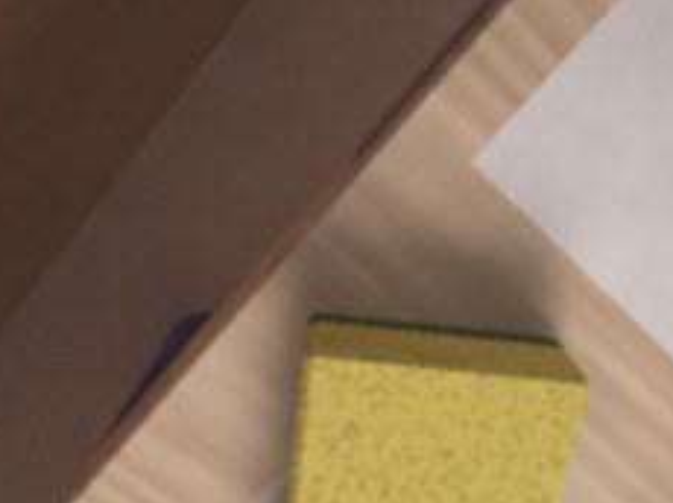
the surface at [469, 358] distance from lens:
16.3cm
which nearer the surface at [209, 68] vs the surface at [446, 457]:
the surface at [446, 457]
camera range to the surface at [457, 323]:
18.4cm
real distance the surface at [572, 308] to the surface at [446, 457]:
5.0cm
the surface at [528, 314] depth (from camera):
18.3cm
